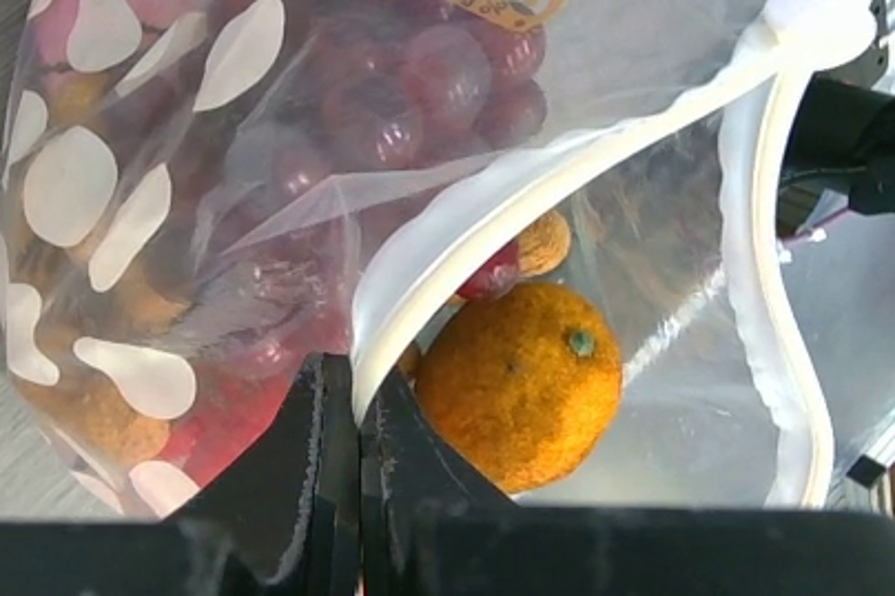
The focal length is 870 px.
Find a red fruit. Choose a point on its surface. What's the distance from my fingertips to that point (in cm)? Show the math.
Where the fingertips would meet: at (354, 371), depth ≈ 14.9 cm
Red fruit: at (517, 109), depth ≈ 15.3 cm
Ahead = object depth - fingertip depth = 15.3 - 14.9 = 0.4 cm
Right of the fingertips ≈ 2.9 cm
Down from the fingertips ≈ -4.5 cm
Distance = √(ahead² + right² + down²) = √(0.4² + 2.9² + (-4.5)²) = 5.4 cm
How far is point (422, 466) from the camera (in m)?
0.093
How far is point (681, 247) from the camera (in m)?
0.201
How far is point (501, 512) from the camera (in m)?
0.035
